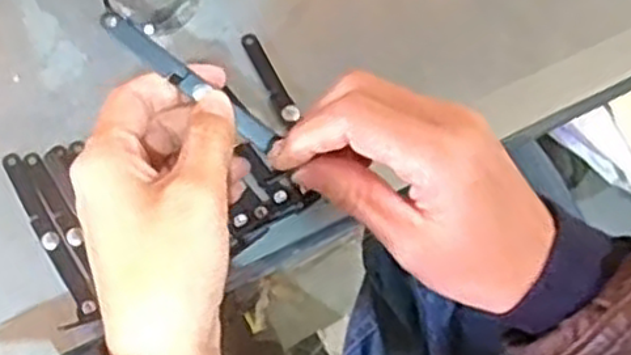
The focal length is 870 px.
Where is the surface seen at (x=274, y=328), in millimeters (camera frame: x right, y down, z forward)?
(-54, 190, 1086)

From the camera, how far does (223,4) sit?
0.444 meters

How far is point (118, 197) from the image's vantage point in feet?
0.968

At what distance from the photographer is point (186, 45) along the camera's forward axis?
43.0 cm

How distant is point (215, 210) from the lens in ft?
0.972

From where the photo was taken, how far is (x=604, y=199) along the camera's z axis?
132.9 centimetres

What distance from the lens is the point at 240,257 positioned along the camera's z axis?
0.399 meters

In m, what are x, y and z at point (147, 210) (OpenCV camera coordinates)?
(-0.058, 0.011, 0.292)

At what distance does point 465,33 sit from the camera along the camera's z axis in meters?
0.451

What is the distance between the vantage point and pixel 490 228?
0.308m

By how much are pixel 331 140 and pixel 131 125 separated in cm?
7.6

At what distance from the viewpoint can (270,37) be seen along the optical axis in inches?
17.32

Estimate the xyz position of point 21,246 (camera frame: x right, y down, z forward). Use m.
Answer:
(-0.136, 0.032, 0.387)
